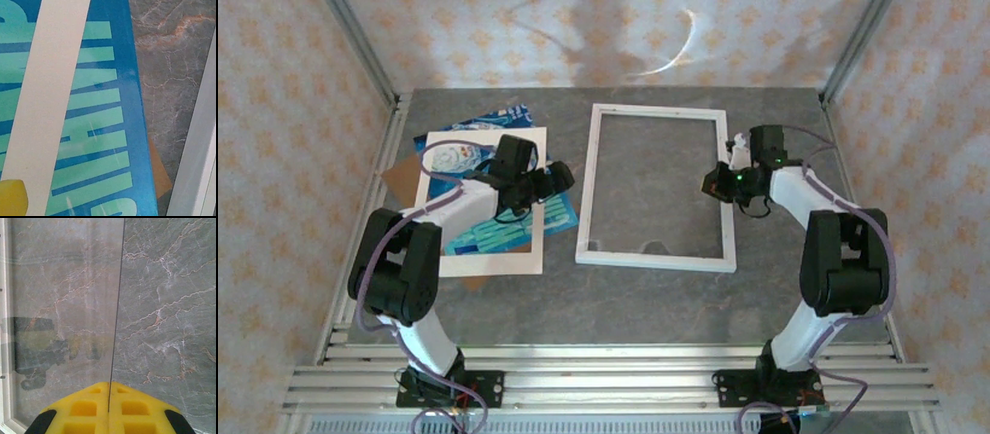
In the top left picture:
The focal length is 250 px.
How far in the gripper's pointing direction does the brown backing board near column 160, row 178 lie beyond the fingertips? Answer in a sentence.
The along-axis distance from the fingertips to the brown backing board near column 160, row 178 works out to 63 millimetres.

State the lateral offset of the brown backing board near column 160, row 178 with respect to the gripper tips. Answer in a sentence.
The TCP must translate sideways to align with the brown backing board near column 160, row 178, by 9 millimetres right.

